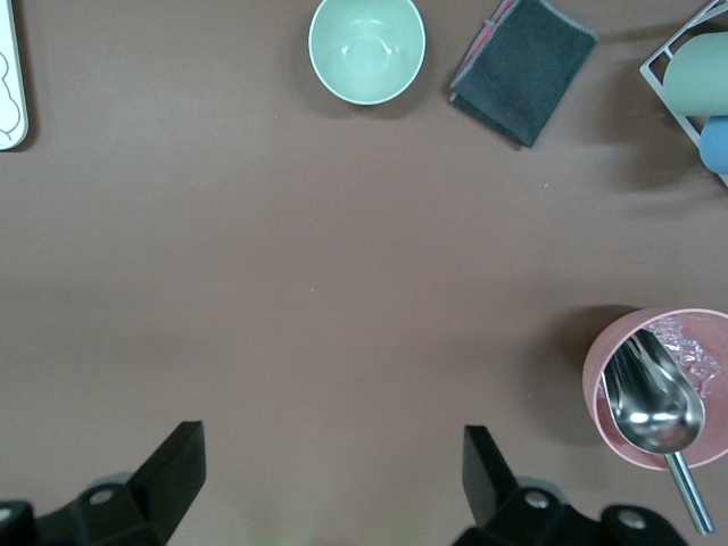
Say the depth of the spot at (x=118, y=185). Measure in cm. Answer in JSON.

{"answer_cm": 53.2}

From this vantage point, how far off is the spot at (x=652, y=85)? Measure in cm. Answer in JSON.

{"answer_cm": 50.4}

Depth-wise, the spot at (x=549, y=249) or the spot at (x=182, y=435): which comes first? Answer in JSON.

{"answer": "spot at (x=182, y=435)"}

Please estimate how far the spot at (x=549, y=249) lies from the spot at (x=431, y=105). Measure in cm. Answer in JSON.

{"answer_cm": 22.9}

